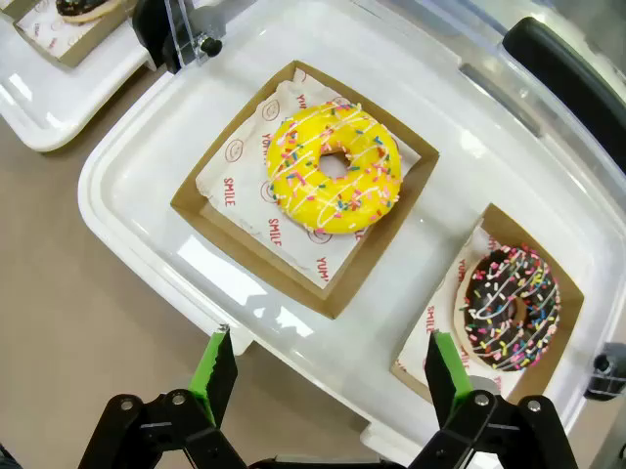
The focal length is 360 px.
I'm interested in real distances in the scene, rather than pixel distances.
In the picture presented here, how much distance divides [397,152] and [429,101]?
0.085 metres

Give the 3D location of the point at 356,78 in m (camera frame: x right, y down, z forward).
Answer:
(0.032, -0.137, 0.274)

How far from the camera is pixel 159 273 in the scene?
217 mm

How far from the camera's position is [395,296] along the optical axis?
0.821ft

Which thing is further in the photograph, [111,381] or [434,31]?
[434,31]

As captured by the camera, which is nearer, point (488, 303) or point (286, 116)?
point (488, 303)

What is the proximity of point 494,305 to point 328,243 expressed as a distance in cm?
12.4

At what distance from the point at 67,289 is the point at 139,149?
0.403 ft

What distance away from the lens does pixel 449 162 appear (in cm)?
27.4

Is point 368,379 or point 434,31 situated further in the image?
point 434,31

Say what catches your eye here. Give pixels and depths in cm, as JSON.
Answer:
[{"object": "yellow donut", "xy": [333, 166], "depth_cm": 24.9}, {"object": "dark sprinkled donut", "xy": [509, 306], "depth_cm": 22.1}]

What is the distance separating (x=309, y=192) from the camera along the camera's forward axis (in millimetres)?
223

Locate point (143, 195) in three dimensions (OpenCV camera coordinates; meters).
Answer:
(-0.126, -0.033, 0.234)

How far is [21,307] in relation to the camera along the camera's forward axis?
0.217 meters

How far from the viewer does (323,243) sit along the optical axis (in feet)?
0.812

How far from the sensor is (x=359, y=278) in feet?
0.755

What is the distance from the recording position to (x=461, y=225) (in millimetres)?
266

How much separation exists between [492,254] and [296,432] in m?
0.192
